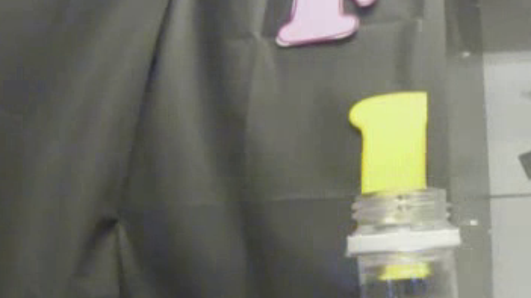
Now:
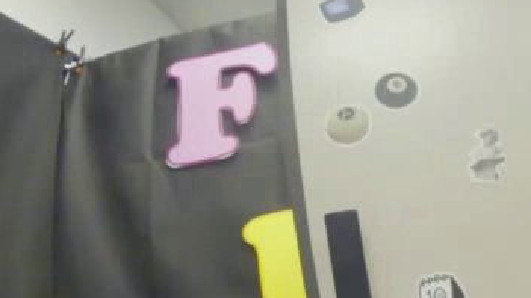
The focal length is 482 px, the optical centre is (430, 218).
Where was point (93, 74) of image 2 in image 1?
out of view
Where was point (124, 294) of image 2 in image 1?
[204, 175]
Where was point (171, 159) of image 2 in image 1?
[281, 37]
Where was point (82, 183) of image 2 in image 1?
[180, 61]
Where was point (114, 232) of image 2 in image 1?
[205, 109]
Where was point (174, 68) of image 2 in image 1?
out of view
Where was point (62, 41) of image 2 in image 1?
out of view
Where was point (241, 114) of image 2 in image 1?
out of view
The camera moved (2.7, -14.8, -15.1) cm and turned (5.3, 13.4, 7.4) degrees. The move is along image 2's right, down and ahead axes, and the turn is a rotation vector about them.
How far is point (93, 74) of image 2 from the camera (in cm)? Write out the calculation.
Same point in image 1: out of view, so can't triangulate
Depth by eye ≈ 112.4 cm
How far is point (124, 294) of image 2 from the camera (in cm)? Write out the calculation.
Same point in image 1: (204, 175)
Lens distortion: too large to triangulate
Depth by eye ≈ 96.1 cm
